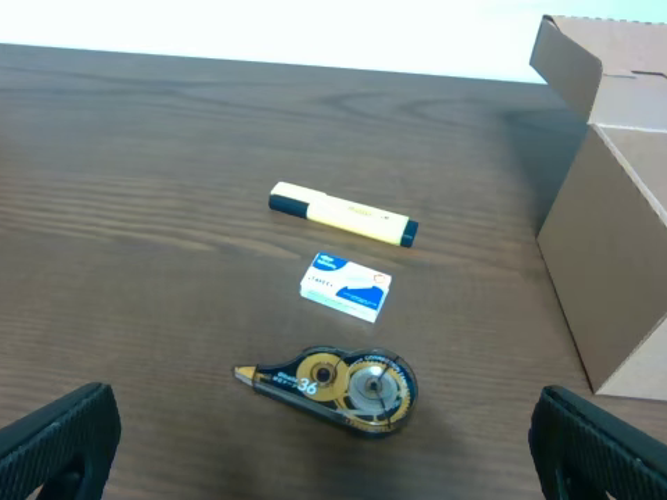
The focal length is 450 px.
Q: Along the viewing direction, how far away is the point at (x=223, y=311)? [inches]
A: About 11.2 inches.
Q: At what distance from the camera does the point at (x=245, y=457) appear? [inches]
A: The depth is 8.7 inches.
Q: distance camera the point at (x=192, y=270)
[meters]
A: About 0.310 meters.
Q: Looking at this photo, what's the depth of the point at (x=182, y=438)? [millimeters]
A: Maybe 226 millimeters.
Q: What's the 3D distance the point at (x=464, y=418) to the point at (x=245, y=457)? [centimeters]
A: Just about 11.7 centimeters.
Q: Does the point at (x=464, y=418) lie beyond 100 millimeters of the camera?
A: yes
